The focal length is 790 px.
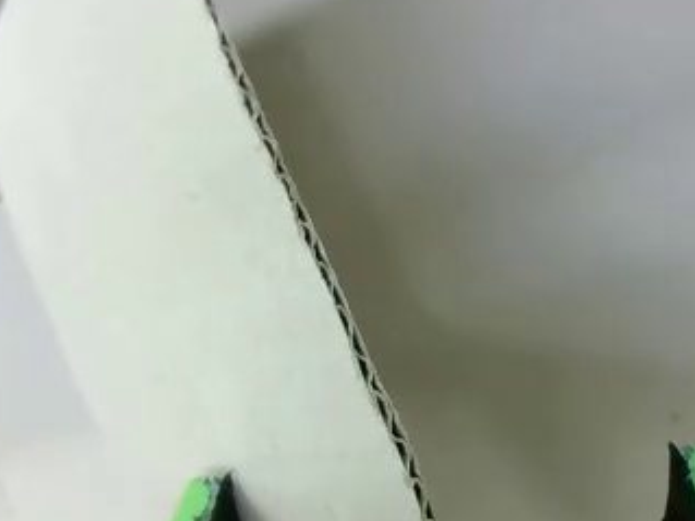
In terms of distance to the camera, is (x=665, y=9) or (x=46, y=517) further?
(x=46, y=517)

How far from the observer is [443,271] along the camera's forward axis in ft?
0.901

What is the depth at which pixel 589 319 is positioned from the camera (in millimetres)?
264

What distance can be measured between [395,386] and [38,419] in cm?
15.3

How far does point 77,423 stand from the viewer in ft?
1.013

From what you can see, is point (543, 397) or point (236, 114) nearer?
point (236, 114)

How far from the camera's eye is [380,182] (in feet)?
0.910

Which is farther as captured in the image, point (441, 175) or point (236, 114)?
point (441, 175)

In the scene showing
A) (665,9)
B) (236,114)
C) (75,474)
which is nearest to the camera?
(236,114)

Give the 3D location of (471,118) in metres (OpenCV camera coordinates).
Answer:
(0.042, -0.049, 0.269)

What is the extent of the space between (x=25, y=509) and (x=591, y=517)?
0.783 feet

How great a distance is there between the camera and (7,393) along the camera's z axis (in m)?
0.316

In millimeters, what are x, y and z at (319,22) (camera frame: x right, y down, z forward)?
(-11, -86, 279)

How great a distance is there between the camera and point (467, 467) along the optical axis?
27.8 centimetres

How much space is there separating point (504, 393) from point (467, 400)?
0.013 metres

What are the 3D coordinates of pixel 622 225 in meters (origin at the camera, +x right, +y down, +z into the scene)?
(0.093, -0.013, 0.260)

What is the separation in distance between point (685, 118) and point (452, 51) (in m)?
0.084

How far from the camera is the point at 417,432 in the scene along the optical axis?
281mm

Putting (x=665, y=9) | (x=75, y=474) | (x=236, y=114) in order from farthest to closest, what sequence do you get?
1. (x=75, y=474)
2. (x=665, y=9)
3. (x=236, y=114)

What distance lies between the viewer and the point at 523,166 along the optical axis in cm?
26.6

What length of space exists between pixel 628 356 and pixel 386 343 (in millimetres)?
86

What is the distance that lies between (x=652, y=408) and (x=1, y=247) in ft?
0.864

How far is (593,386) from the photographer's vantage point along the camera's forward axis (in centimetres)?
26.6
